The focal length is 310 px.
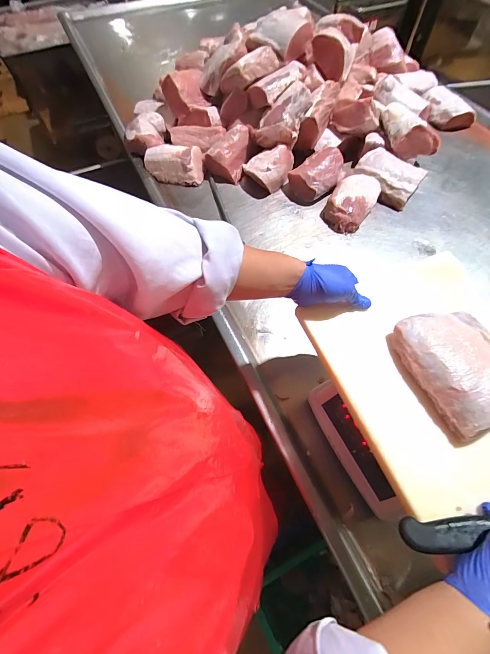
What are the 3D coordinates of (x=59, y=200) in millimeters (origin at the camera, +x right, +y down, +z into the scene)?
(-157, -107, 265)

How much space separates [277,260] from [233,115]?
31.04 inches

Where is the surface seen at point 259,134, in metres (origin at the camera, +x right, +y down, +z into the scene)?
(0.041, -0.542, 0.885)

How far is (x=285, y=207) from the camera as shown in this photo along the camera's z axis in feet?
2.869

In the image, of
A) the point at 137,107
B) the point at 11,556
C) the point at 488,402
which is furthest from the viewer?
the point at 137,107

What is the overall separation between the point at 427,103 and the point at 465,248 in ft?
2.242

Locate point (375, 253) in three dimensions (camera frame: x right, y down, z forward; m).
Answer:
(0.332, -0.186, 0.801)

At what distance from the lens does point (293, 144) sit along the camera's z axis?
88.8 centimetres

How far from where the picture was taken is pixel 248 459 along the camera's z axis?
13.66 inches

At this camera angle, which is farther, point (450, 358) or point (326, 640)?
point (450, 358)

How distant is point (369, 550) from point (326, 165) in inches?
35.24

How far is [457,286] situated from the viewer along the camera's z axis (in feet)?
1.732

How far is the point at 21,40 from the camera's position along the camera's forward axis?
1.718 metres

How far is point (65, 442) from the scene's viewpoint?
0.165 m

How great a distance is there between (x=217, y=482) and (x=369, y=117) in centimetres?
104.3

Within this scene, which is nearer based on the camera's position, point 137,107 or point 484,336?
point 484,336

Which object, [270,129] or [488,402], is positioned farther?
[270,129]

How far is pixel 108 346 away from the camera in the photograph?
224mm

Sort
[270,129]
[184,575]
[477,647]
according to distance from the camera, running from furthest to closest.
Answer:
[270,129], [477,647], [184,575]

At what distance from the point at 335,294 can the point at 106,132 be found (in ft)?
8.196

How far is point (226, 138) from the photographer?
89.5cm

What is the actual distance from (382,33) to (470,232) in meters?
0.969

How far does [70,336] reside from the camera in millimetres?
202
